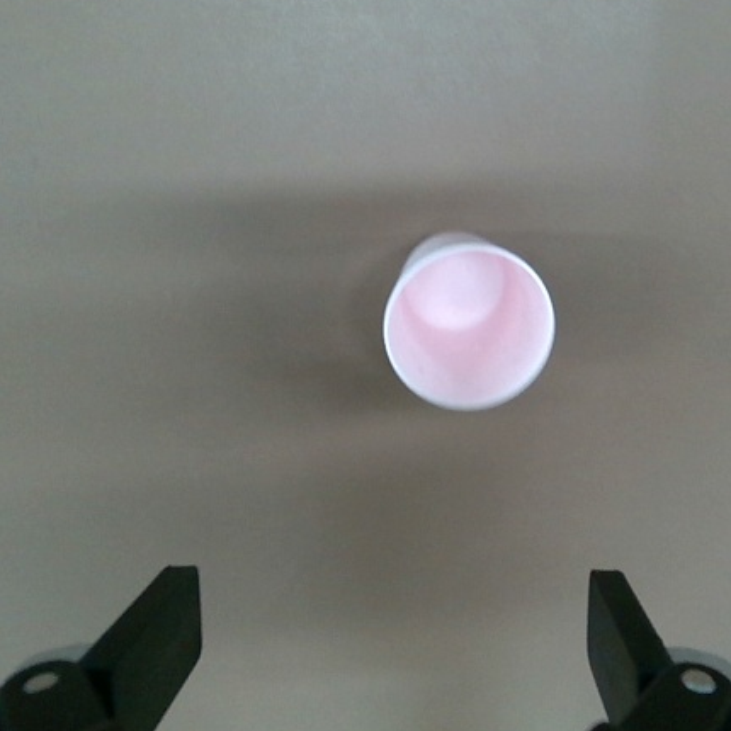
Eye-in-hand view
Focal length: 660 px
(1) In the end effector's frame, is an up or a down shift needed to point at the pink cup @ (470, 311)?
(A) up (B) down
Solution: (A) up
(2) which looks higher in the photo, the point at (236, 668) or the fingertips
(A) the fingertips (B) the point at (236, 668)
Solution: (A) the fingertips
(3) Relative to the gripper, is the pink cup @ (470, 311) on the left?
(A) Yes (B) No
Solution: (B) No
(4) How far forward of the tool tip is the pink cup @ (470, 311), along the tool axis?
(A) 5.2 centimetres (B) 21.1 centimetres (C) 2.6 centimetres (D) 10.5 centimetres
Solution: (B) 21.1 centimetres
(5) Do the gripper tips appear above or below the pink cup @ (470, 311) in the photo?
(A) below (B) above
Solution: (A) below
